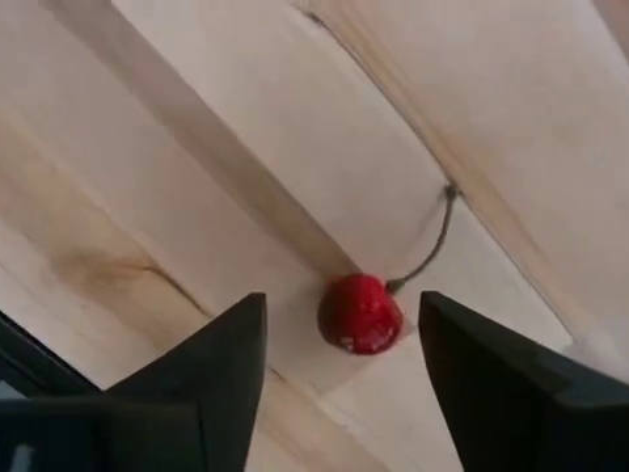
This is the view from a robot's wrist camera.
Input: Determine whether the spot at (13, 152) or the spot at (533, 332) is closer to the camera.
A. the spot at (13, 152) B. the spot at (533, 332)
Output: A. the spot at (13, 152)
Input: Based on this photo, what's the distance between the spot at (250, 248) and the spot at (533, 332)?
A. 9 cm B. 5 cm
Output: A. 9 cm
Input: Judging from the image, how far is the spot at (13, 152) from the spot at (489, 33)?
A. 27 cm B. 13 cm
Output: B. 13 cm
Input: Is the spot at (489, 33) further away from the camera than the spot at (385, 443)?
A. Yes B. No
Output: B. No
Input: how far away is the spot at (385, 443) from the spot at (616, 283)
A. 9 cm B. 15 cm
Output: A. 9 cm
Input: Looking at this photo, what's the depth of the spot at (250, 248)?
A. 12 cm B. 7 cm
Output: A. 12 cm
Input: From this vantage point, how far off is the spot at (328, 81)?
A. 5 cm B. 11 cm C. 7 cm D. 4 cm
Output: B. 11 cm
